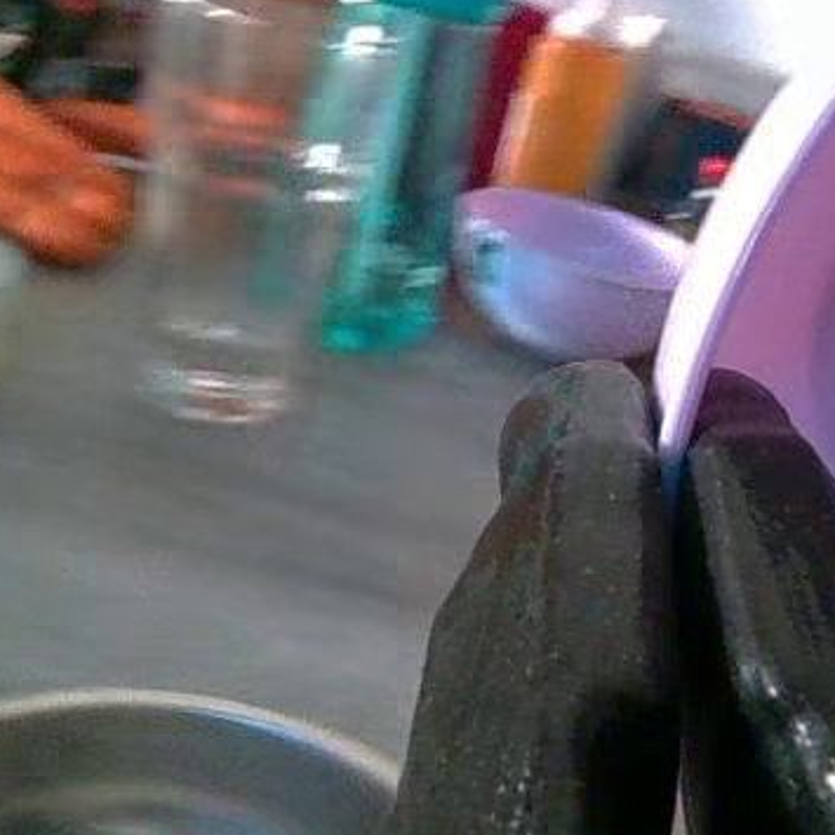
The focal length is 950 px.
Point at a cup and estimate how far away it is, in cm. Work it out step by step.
Pixel: (231, 50)
Edge pixels: (146, 199), (301, 205)
Size in the image = sqrt((301 - 146)**2 + (205 - 199)**2) = 155 px
Physical size ~ 5.4 cm
Distance from the camera = focal length * physical size / size in the image = 950 * 5.4 / 155 = 33.1 cm
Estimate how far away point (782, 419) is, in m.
0.080
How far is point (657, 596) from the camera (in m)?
0.061
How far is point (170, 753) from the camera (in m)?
0.180
